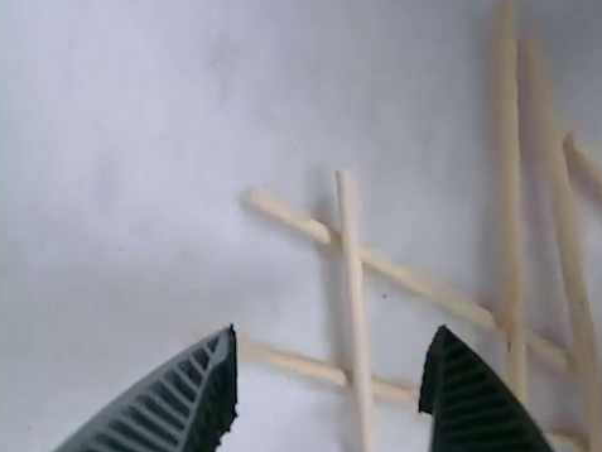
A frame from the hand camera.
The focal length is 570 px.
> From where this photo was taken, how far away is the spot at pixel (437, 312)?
6.6 in
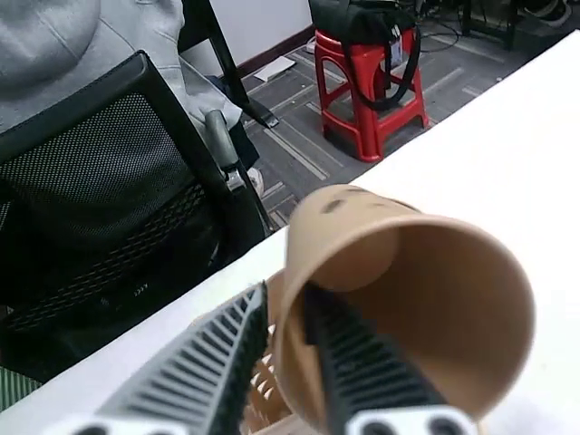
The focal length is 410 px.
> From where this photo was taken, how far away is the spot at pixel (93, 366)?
16.5 in
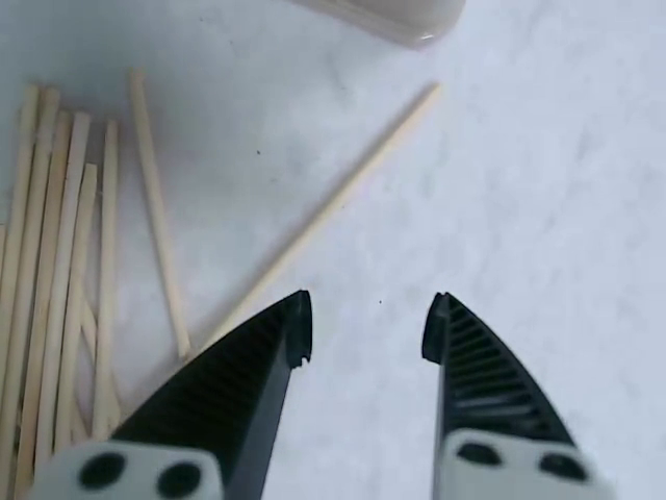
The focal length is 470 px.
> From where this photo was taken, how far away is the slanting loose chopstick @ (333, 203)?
7.6 in
